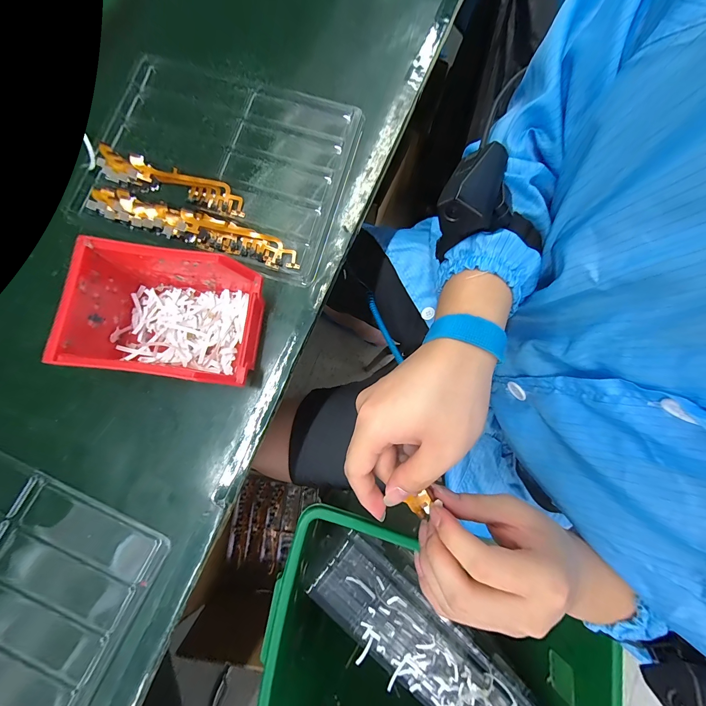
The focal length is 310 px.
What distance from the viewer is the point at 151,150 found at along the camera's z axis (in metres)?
0.359

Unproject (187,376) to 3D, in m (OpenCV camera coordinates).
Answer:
(-0.127, 0.018, 0.240)

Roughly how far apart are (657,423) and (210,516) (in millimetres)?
337

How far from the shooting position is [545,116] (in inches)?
8.49

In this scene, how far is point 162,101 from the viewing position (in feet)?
1.210

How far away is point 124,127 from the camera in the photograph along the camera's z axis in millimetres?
362

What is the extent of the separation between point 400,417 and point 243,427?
0.183m

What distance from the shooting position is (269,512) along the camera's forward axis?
0.838m

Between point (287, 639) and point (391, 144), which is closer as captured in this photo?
point (391, 144)

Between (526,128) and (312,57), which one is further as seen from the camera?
(312,57)

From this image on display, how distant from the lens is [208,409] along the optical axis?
31.0cm

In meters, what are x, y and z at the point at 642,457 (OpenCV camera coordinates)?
(0.175, 0.063, 0.189)

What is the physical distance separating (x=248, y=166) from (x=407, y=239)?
0.254 meters

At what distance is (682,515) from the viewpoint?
17.5 cm

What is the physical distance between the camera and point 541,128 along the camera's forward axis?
0.222 metres

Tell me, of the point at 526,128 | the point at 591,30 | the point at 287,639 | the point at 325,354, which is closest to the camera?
the point at 591,30

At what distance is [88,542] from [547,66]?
51.6 centimetres

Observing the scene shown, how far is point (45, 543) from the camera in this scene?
27.9 cm

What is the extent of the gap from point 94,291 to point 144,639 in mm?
303

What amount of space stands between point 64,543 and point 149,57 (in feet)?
1.750

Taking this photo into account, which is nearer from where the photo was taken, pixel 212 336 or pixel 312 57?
pixel 212 336

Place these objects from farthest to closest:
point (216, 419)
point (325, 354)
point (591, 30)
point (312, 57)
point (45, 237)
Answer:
1. point (325, 354)
2. point (312, 57)
3. point (45, 237)
4. point (216, 419)
5. point (591, 30)

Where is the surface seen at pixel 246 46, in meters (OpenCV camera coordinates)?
(-0.133, -0.384, 0.391)
